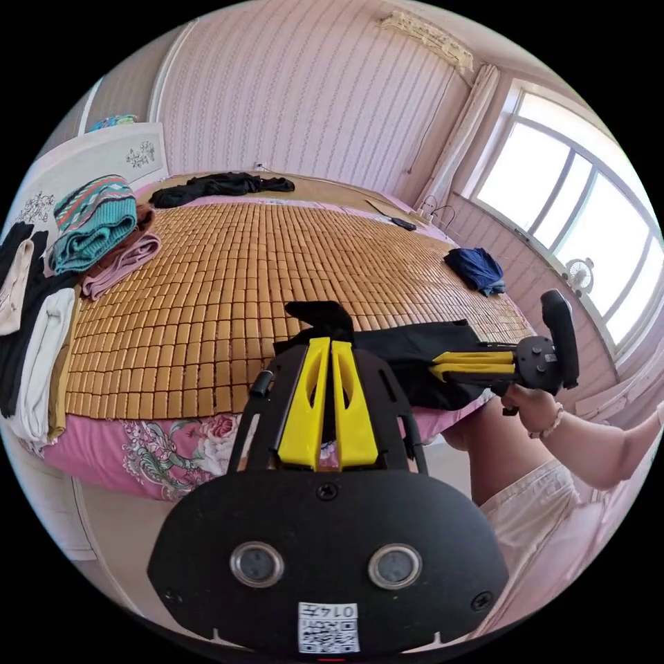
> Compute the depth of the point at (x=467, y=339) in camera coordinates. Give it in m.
0.464 m
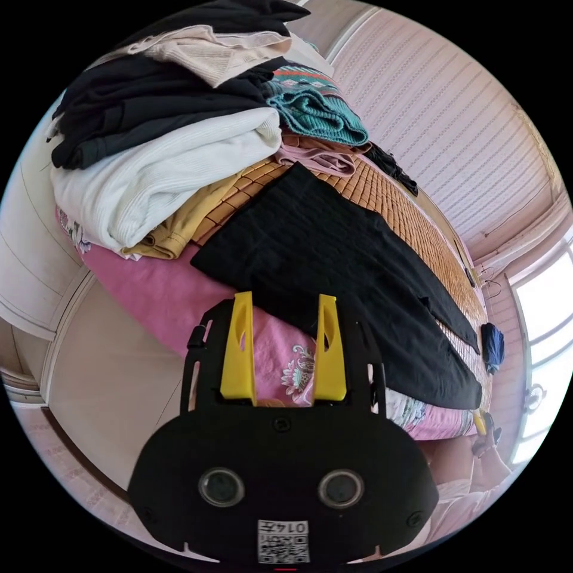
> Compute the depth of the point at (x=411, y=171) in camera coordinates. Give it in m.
1.298 m
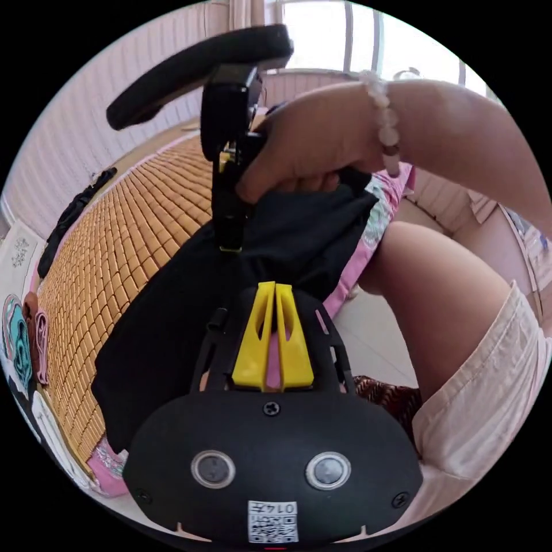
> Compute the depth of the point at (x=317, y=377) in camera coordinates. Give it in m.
0.062 m
